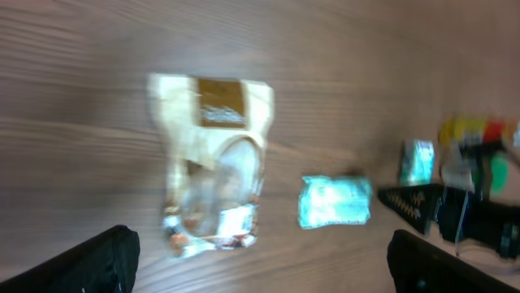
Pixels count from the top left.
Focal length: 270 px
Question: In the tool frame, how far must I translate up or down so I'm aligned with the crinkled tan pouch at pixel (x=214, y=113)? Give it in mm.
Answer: down 30

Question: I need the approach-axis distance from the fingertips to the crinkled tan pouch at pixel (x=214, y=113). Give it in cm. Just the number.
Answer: 22.7

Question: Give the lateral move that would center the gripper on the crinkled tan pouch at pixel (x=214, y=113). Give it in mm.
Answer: left 55

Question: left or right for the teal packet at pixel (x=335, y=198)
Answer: right

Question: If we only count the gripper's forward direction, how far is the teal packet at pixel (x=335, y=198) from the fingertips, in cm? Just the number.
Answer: 26.9

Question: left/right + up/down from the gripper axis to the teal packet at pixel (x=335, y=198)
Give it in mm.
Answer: right 117, down 184

